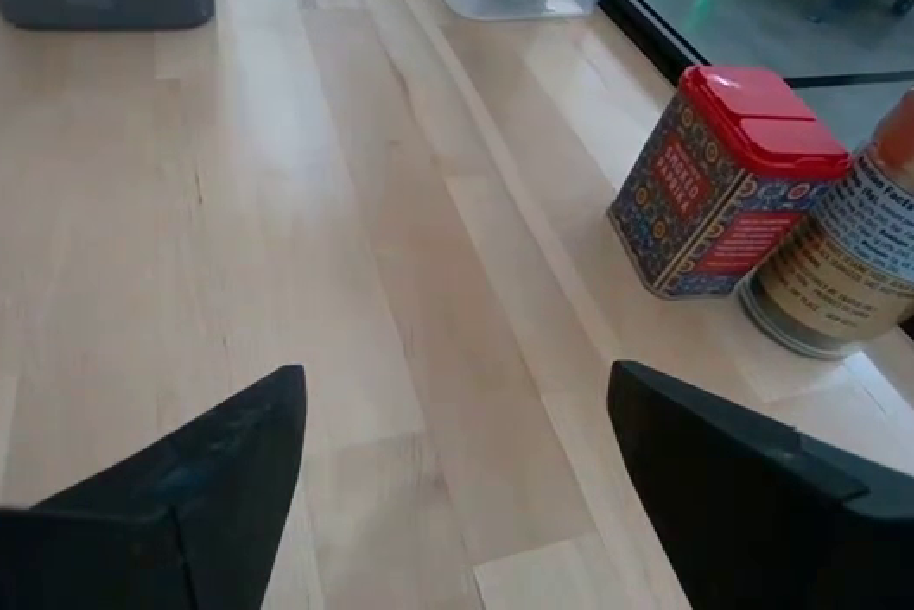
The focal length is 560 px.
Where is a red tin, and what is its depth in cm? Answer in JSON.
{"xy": [723, 178], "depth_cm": 21.5}
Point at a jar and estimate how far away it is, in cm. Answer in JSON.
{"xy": [871, 230], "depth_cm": 20.2}
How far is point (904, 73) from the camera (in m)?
2.446
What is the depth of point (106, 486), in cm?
6.2
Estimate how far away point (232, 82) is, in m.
0.325
